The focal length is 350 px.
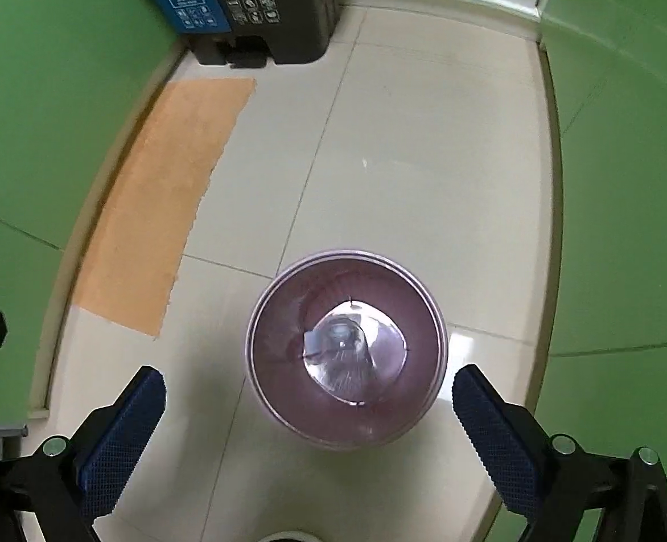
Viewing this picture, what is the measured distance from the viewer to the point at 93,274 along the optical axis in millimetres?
642

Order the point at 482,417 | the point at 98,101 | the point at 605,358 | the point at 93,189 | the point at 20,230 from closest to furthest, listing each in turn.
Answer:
the point at 482,417 < the point at 605,358 < the point at 20,230 < the point at 98,101 < the point at 93,189

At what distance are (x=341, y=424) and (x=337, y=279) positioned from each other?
18.1cm

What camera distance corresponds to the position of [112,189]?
690 mm

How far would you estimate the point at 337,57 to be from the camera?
0.705 meters

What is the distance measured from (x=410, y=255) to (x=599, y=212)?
315mm

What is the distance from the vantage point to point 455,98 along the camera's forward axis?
0.639m

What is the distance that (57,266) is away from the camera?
22.95 inches

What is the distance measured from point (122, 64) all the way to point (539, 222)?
93.3 centimetres

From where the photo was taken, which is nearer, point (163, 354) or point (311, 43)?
point (163, 354)

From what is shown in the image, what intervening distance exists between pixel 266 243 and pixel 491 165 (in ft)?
1.453

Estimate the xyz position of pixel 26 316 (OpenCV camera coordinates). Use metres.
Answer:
(-0.630, 0.092, 0.510)

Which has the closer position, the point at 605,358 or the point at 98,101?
the point at 605,358

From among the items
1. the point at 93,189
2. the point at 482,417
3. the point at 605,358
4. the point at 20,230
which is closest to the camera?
the point at 482,417

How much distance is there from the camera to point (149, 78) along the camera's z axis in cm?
69.4

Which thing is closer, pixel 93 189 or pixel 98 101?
pixel 98 101

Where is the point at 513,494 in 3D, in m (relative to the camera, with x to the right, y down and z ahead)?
(0.046, 0.055, 0.065)

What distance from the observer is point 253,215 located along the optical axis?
62.4 cm

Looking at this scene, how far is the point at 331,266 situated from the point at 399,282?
79mm

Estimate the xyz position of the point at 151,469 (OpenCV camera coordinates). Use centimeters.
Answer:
(-34.5, 38.3, 52.7)

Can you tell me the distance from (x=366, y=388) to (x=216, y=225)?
401mm

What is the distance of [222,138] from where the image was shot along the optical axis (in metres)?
0.680

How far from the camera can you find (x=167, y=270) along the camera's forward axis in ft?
2.034
